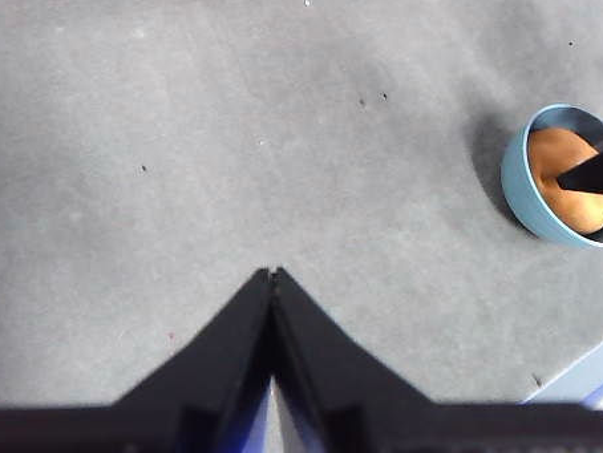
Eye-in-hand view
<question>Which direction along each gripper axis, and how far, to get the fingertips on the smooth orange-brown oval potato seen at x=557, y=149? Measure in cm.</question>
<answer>22.6 cm right; 8.4 cm down; 34.9 cm forward</answer>
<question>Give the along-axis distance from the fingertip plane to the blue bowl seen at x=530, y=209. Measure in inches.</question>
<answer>roughly 12.7 in</answer>
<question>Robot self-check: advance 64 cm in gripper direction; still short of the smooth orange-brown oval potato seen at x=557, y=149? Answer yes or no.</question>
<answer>no</answer>
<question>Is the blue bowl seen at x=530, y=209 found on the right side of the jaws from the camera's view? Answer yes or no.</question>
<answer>yes</answer>
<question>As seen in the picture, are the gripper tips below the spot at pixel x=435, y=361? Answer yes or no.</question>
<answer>no</answer>
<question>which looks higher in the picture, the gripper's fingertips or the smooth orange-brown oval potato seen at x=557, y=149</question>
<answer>the smooth orange-brown oval potato seen at x=557, y=149</answer>
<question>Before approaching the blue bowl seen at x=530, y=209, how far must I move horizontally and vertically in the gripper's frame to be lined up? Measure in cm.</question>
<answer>20.1 cm right; 12.4 cm down</answer>
